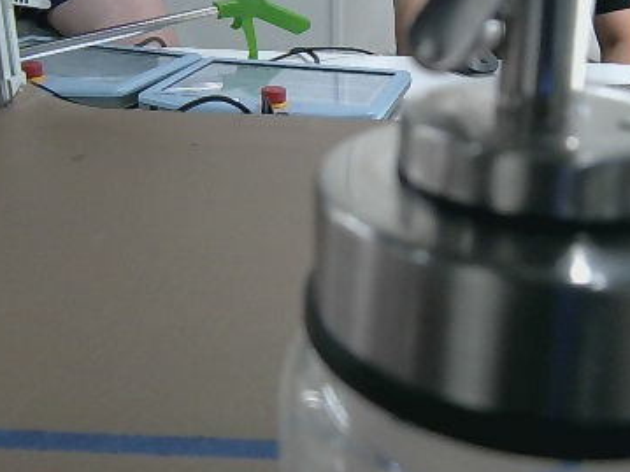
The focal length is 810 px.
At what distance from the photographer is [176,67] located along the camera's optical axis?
3.607 feet

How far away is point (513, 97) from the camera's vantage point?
8.2 centimetres

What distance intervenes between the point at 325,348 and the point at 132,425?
243mm

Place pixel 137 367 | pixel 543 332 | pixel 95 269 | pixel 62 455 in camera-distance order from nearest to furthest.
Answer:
pixel 543 332, pixel 62 455, pixel 137 367, pixel 95 269

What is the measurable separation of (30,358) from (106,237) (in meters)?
0.12

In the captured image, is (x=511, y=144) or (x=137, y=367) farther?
(x=137, y=367)

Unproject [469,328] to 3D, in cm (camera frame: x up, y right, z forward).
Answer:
(-0.8, 1.4, 7.3)

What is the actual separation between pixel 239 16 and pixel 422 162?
3.873 ft

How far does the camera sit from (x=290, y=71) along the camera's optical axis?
3.602ft

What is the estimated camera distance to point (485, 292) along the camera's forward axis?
0.07m

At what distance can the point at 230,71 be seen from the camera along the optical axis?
109.2 centimetres

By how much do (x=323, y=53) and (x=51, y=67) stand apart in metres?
0.40

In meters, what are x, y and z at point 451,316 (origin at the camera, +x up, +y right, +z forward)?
(-0.007, 0.012, 0.073)

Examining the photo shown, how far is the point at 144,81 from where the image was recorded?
103.5 cm

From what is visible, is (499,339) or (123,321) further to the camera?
(123,321)

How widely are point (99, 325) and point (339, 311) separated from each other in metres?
0.31

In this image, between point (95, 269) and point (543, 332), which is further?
point (95, 269)

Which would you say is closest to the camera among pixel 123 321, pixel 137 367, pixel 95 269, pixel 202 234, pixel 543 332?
pixel 543 332

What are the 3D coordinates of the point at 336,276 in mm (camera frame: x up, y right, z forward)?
(-4, 2, 80)

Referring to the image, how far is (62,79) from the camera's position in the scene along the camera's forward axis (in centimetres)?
103.8

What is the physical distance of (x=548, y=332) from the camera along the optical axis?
0.07 m

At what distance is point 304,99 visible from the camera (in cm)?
97.7
